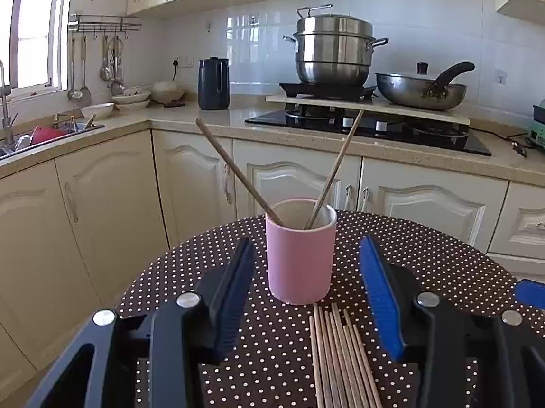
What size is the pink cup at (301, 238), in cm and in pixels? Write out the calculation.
True size ≈ 13.3 cm
Edges: (301, 198), (301, 304)
Apparent size = 304 − 198 = 106 px
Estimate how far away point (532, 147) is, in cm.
84.3
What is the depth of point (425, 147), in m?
0.733
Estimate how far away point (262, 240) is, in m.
0.464
